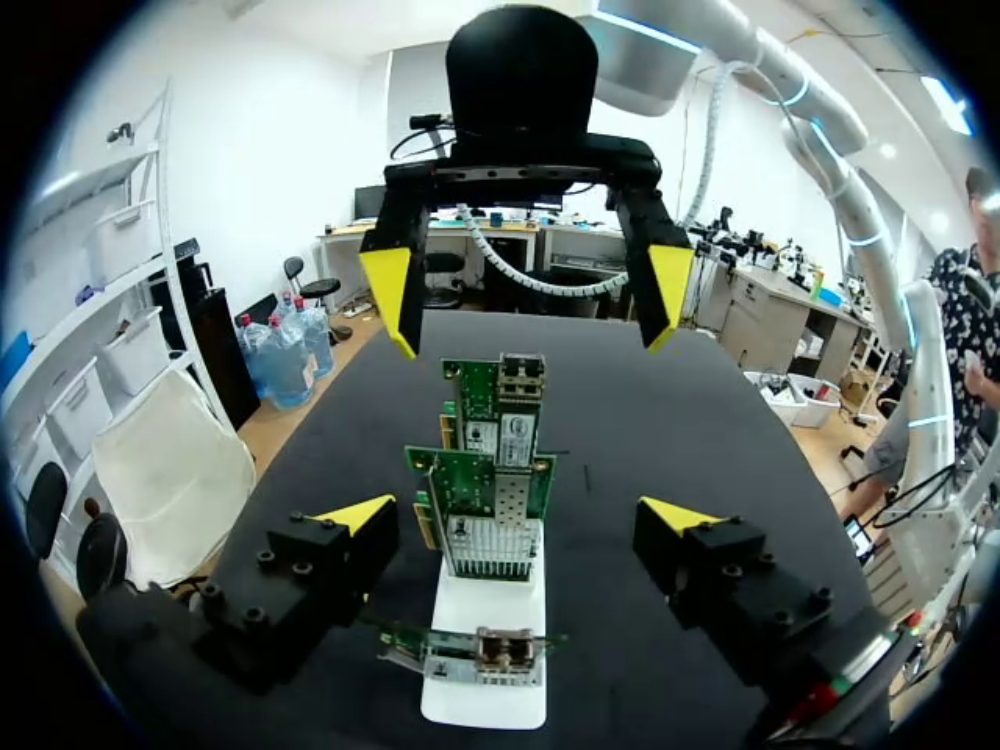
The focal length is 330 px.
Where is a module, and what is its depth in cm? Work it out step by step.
Location: (480, 507)
Edge pixels: (411, 467), (553, 467)
Apparent size = 553 - 411 = 142 px
Real size ~ 6.5 cm
Distance from the camera = focal length * real size / apparent size = 330 * 6.5 / 142 = 15.1 cm
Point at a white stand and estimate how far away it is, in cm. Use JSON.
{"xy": [466, 605], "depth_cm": 19.3}
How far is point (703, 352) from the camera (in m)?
0.571
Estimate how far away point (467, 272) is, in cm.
280.2
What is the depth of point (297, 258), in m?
1.867
